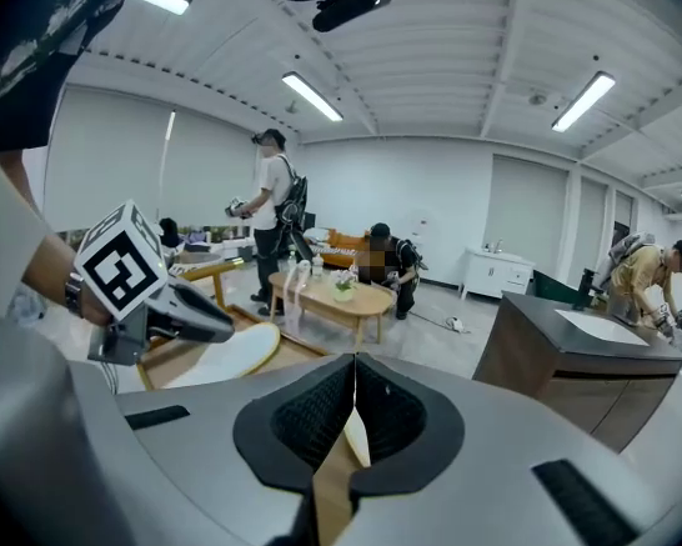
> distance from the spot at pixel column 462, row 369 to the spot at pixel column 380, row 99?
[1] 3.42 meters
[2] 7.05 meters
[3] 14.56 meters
[1]
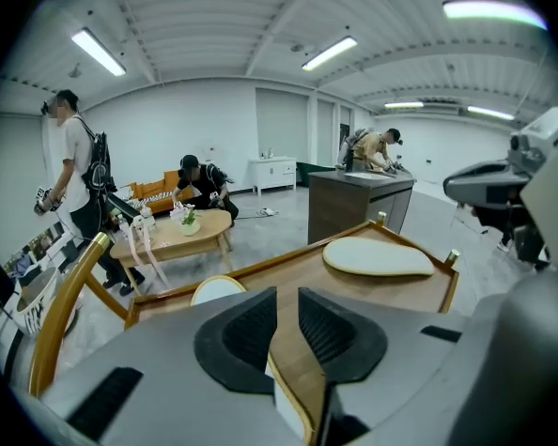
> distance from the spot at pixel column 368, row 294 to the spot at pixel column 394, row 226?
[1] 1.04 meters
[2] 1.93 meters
[1]
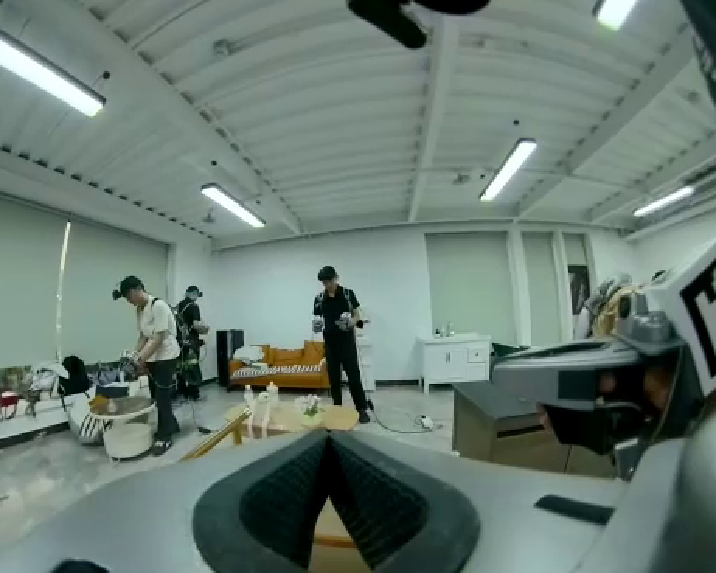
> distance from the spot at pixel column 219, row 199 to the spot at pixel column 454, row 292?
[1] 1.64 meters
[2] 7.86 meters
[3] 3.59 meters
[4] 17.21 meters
[3]
